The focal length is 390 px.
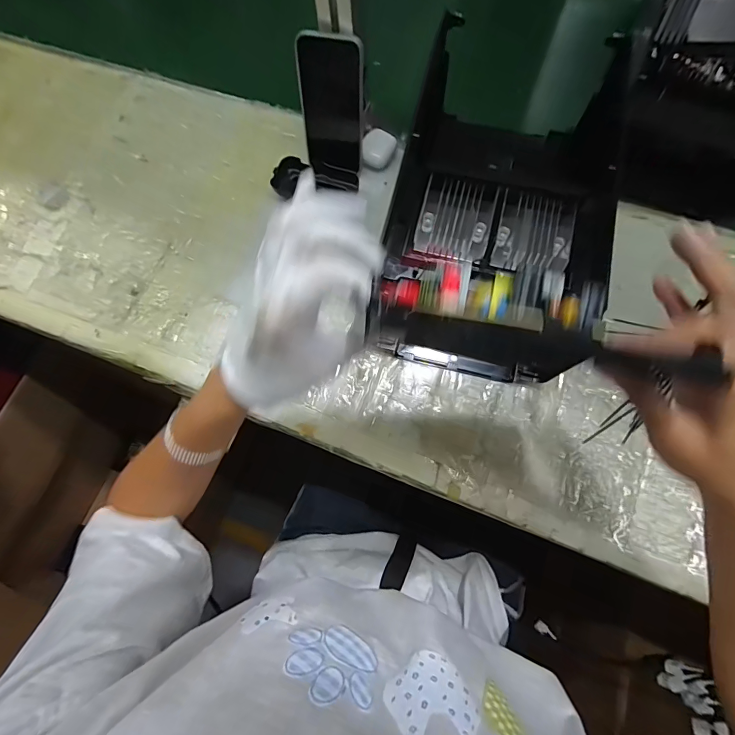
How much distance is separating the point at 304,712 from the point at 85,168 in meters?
0.682

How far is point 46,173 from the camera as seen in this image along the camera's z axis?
0.543 meters

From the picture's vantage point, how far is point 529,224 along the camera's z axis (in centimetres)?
35.2

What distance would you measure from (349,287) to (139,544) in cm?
27.8

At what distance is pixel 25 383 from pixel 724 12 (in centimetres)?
124.1

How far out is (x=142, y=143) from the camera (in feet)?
1.848

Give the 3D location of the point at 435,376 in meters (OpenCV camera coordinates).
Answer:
(0.076, 0.010, 0.436)

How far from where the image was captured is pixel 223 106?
560 mm

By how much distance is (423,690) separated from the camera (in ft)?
0.789

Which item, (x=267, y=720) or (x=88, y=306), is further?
(x=88, y=306)

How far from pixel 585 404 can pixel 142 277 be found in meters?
0.547

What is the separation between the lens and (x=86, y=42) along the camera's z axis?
130.2 cm

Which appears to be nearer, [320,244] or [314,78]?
[320,244]

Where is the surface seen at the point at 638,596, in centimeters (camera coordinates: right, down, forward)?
(43.1, 36.3, 61.7)

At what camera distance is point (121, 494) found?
0.344 metres

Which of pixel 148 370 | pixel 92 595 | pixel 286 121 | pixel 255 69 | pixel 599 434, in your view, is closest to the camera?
pixel 92 595

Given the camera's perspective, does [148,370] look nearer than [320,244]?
No

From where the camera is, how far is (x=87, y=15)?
1.290 m

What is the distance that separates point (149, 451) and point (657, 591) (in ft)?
2.430

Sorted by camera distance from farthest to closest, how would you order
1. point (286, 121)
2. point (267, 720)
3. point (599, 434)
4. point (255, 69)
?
point (255, 69) > point (286, 121) > point (599, 434) > point (267, 720)

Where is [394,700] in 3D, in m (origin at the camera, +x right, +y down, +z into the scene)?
(0.017, 0.206, 0.240)

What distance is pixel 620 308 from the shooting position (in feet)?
0.993

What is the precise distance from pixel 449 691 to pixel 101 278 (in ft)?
1.841
